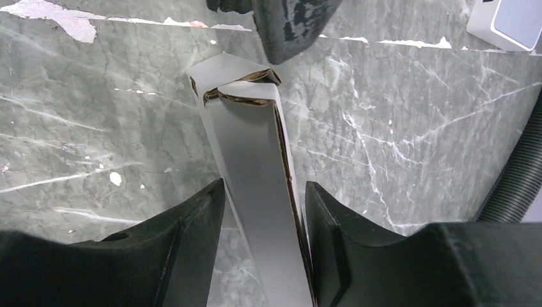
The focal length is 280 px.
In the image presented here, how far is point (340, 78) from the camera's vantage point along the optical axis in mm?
215

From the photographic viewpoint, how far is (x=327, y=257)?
8.7 centimetres

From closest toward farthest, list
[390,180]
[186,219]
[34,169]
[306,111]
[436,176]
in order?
1. [186,219]
2. [34,169]
3. [306,111]
4. [390,180]
5. [436,176]

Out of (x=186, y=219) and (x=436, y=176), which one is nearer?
(x=186, y=219)

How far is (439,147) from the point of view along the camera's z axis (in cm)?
31.5

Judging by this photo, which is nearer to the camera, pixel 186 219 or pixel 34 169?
pixel 186 219

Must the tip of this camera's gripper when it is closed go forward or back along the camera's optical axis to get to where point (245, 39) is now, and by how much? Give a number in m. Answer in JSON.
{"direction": "forward", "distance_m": 0.021}

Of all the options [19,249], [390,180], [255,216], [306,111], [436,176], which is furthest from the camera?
[436,176]

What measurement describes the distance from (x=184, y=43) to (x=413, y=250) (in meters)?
0.15

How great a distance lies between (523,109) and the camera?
390 mm

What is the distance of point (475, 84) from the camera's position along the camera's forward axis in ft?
1.02

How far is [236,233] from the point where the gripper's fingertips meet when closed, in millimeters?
81

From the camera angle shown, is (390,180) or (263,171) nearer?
(263,171)

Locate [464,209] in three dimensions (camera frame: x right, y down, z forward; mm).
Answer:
(275, 83, 400)

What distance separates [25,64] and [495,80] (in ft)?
1.42

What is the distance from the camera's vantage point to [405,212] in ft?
1.06

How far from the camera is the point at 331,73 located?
0.687 ft

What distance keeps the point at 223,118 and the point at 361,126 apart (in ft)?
0.57

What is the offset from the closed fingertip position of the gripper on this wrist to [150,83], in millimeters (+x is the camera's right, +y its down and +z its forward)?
(-63, -56, 3)

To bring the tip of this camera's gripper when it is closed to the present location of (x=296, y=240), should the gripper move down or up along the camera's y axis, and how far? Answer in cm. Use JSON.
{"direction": "down", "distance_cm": 1.8}

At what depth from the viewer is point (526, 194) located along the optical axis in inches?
15.37

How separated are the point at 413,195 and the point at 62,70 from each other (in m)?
0.34

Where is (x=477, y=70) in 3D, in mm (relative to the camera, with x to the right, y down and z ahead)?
(222, -91, 303)

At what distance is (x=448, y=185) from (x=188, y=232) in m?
0.36

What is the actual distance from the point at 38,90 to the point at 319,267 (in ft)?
0.49

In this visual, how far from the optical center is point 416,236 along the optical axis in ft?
0.13

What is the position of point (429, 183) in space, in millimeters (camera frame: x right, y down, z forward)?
(184, 38, 329)
